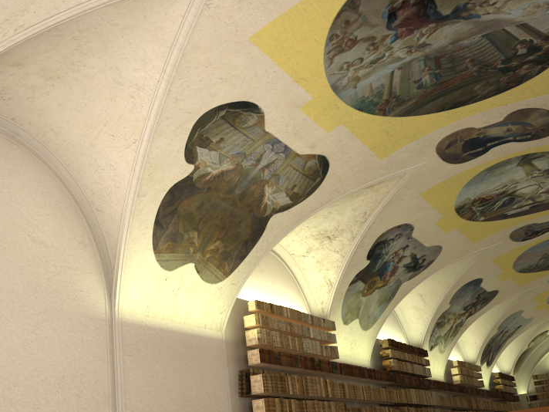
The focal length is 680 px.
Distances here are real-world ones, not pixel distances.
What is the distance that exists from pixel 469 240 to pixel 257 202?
958cm

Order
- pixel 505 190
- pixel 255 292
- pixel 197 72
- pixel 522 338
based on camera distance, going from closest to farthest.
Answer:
pixel 197 72 → pixel 255 292 → pixel 505 190 → pixel 522 338

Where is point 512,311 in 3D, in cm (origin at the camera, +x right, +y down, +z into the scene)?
(1025, 455, 2985)

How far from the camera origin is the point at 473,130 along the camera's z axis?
13.9 meters

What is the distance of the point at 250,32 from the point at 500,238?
13983mm

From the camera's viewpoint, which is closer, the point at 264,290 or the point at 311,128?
the point at 311,128

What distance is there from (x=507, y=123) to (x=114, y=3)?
8.74 metres

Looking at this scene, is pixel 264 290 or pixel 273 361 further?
pixel 264 290

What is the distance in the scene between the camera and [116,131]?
9.99m

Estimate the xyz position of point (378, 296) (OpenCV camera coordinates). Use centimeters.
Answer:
(290, 254, 1924)

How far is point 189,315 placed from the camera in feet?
40.5

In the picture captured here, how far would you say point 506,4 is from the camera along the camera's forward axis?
10018mm

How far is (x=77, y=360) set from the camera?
9.75 m

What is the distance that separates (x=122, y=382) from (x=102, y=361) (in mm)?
454

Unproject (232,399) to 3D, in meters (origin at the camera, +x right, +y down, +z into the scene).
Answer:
(-0.81, 3.73, 13.09)

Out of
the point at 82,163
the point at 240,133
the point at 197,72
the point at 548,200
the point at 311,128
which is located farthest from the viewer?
the point at 548,200

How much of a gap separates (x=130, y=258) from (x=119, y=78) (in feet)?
9.75

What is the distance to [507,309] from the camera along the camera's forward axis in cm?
2915

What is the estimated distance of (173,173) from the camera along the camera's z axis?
35.5ft

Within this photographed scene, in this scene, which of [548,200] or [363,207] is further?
[548,200]

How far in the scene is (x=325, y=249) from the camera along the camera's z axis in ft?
54.7

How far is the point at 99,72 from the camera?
9255 mm

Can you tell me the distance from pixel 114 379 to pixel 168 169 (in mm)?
3333
